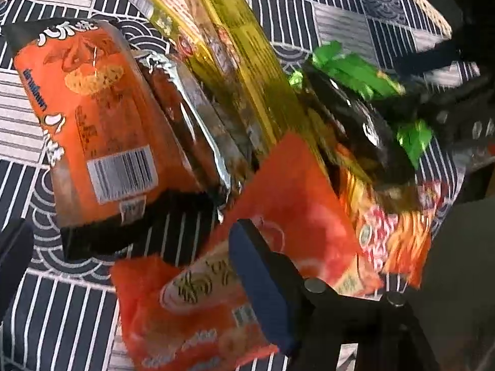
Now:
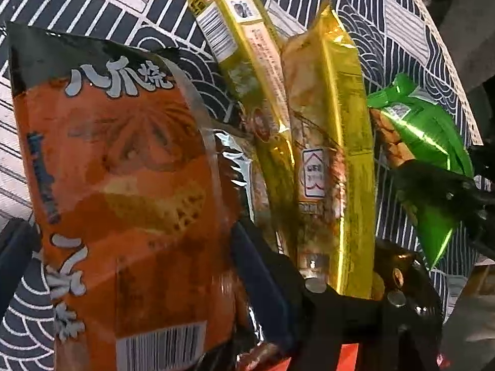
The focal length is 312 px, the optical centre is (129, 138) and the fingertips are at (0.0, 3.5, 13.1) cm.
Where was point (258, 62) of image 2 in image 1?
[167, 6]
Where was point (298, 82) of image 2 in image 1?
[192, 5]
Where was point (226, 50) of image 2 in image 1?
[149, 9]
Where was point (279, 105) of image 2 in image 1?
[190, 26]
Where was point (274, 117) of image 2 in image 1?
[188, 35]
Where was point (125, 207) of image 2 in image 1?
[76, 85]
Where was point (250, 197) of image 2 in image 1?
[181, 86]
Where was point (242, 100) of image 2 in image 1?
[171, 37]
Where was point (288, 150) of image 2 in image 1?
[205, 52]
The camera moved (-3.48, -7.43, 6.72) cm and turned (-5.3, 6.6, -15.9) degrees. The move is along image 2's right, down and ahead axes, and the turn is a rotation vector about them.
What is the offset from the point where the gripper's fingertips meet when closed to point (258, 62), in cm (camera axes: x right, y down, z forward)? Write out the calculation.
In image 1: (167, 6)
Lens distortion: noticeable, but triangulation still works here
Without the rotation = (167, 6) rotated by (5.3, -6.6, 15.9) degrees = (172, -16)
Parallax in x = 172 - 258 = -86 px
Pixels from centre = 172 - 129 = 43 px
Depth = (focal length × move right - pixels from centre × move ahead) / parallax = (312 × (-3.48) - 43 × 6.72) / (-86) = (-1085.76 - 288.96) / (-86) = -1374.72 / (-86) = 16.0 cm
Right of the camera ≈ 7.2 cm
Down from the camera ≈ -4.3 cm
From the fingertips = (right, down, depth) - fingertips = (7.2, -4.3, 16.0) - (0.0, 3.5, 13.1) = (7.2, -7.8, 2.9) cm
Between the fingers? no
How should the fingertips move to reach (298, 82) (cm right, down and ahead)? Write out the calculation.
In image 1: (192, 5)
Lens distortion: too large to triangulate
Depth ≈ 13.8 cm
Right of the camera ≈ 8.5 cm
Down from the camera ≈ -2.8 cm
From the fingertips = (right, down, depth) - fingertips = (8.5, -2.8, 13.8) - (0.0, 3.5, 13.1) = (8.5, -6.3, 0.7) cm
Between the fingers? no
